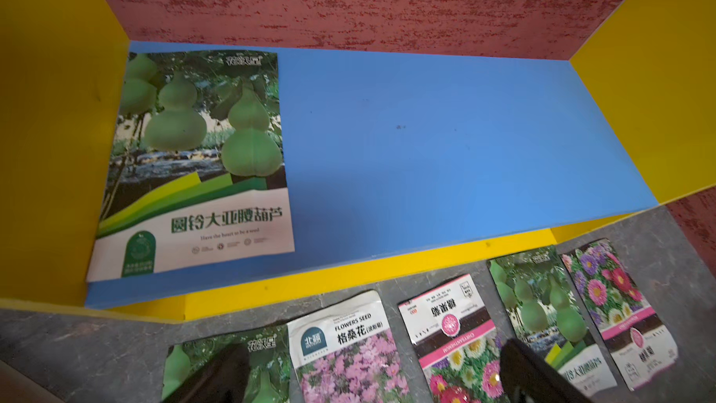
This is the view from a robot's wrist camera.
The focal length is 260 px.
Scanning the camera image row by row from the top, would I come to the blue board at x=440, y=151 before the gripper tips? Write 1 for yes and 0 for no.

1

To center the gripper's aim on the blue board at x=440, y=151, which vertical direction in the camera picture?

up

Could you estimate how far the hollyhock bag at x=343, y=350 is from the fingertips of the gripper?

21.8 centimetres

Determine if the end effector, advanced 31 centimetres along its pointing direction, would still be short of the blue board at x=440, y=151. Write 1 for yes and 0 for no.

0

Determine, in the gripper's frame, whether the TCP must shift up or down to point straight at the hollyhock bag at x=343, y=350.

down

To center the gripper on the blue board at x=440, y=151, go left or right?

right

